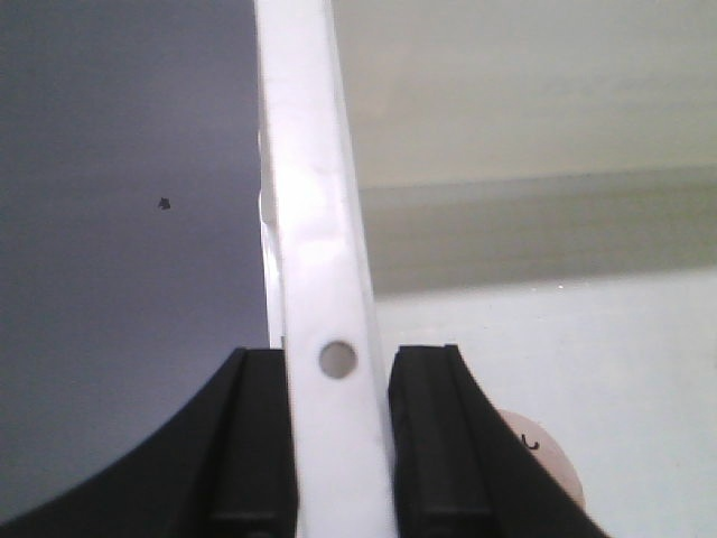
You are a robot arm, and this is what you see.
Please tell me whether the surface at (310,61) or the surface at (462,48) is farther from the camera.
A: the surface at (462,48)
B: the surface at (310,61)
A
For this image, determine the depth of the surface at (127,506).
A: 15 millimeters
B: 40 millimeters
C: 25 millimeters
D: 65 millimeters
D
Is the surface at (396,364) or is the surface at (611,416) the farther one from the camera?
A: the surface at (396,364)
B: the surface at (611,416)
B
how far between the surface at (620,280) and the surface at (310,61)
A: 303 millimeters
B: 180 millimeters
A
Of the two, the surface at (620,280) and the surface at (322,328), which one is farther back?
A: the surface at (322,328)
B: the surface at (620,280)
B
